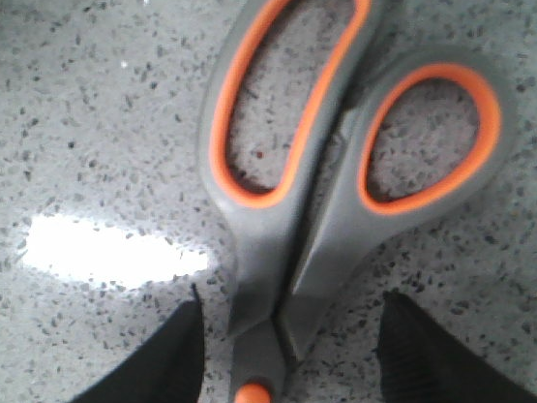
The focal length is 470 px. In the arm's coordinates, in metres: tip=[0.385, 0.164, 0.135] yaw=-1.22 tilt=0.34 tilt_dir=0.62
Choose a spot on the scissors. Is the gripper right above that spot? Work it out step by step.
Scissors: pixel (301, 167)
Where the gripper would land: (301, 318)
Offset right in the picture ~ 0.002 m
Offset up in the picture ~ 0.041 m
Picture right, in the arm's axes = (cos(yaw), sin(yaw)) = (cos(-1.22), sin(-1.22)) = (0.344, -0.939)
Picture up, in the arm's axes = (-sin(yaw), cos(yaw)) = (0.939, 0.344)
Move = offset right * picture right + offset up * picture up = 0.002 * (0.344, -0.939) + 0.041 * (0.939, 0.344) = (0.039, 0.012) m
Goal = tip + move = (0.385, 0.164) + (0.039, 0.012) = (0.424, 0.176) m
Length of the move = sqrt(0.039**2 + 0.012**2) = 0.041 m
Lined up (within 0.02 m)? 0.041 >= 0.02, so no
